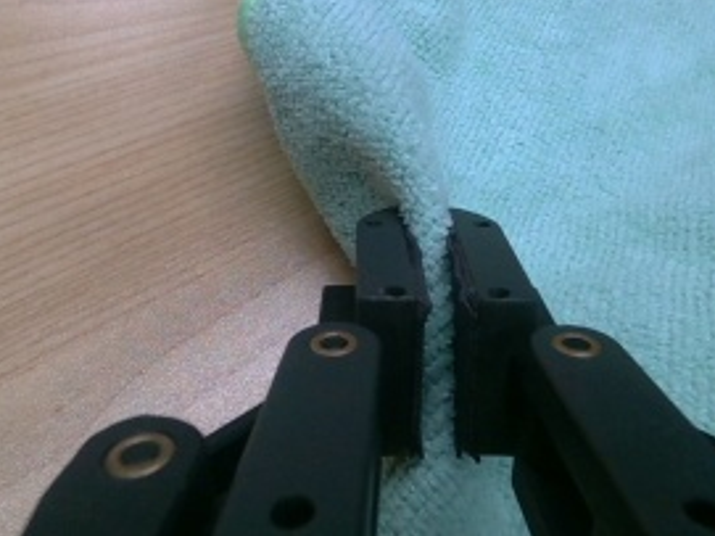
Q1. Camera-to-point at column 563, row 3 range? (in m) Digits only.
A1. 0.184

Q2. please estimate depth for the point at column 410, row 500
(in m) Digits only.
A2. 0.088

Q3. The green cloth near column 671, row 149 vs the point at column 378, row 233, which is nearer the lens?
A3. point at column 378, row 233

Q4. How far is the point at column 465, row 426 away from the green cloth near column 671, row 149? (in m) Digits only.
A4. 0.120

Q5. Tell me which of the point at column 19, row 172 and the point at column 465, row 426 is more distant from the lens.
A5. point at column 19, row 172

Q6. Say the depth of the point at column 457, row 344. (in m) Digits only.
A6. 0.092

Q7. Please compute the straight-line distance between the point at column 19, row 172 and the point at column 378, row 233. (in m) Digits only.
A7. 0.086

